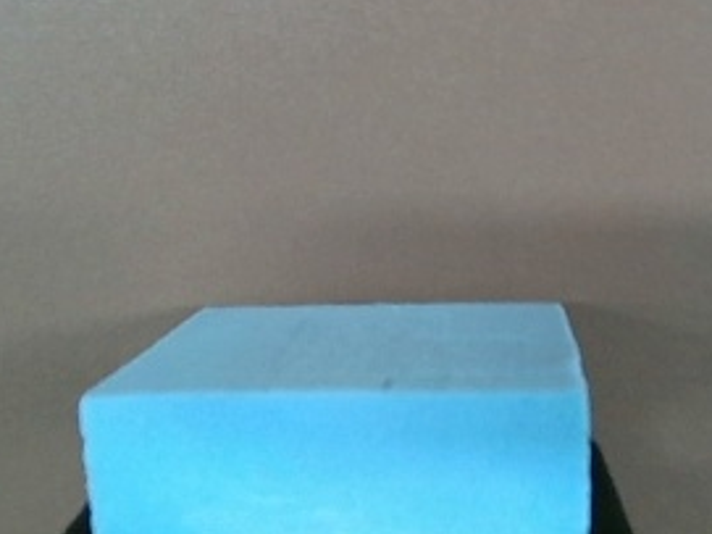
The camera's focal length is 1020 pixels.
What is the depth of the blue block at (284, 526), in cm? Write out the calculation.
Actual span ≈ 5.7 cm
Opposite edges: (95, 526), (587, 526)
Span in pixels = 587 − 95 = 492 px
Depth = focal length × actual span / span in pixels = 1020 × 5.7 / 492 = 11.8 cm
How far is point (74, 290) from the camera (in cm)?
17.6
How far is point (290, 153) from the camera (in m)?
0.175
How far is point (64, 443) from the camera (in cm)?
17.7
